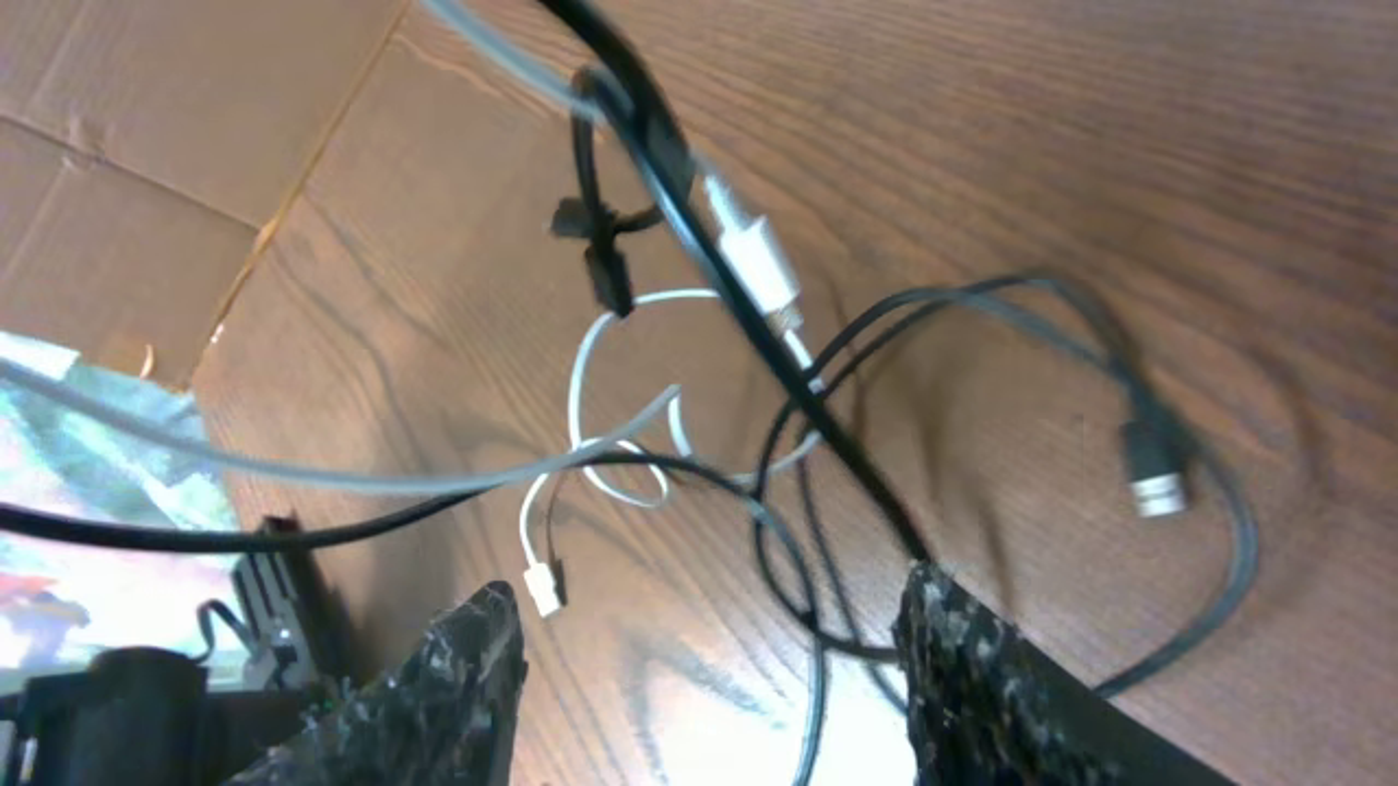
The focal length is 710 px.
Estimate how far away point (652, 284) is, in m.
0.416
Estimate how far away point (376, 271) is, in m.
0.620
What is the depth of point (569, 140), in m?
0.509
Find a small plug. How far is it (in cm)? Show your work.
Pixel: (1147, 446)
Edges: (1147, 422), (1163, 515)
Apparent size = sqrt((1163 - 1147)^2 + (515 - 422)^2) = 94 px
True size ≈ 3.2 cm
Distance from the camera = focal length * true size / apparent size = 710 * 3.2 / 94 = 24.2 cm
